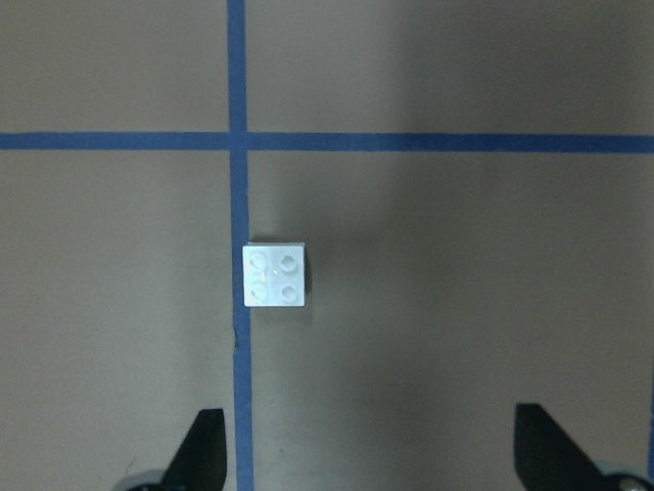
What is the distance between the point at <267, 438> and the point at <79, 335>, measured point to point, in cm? 12.6 cm
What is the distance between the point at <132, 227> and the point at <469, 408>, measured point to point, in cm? 22.2 cm
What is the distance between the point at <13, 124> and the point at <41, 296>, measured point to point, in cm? 9.8 cm
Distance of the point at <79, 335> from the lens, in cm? 27.6 cm
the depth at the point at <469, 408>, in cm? 27.9 cm
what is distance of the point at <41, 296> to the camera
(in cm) 27.5 cm
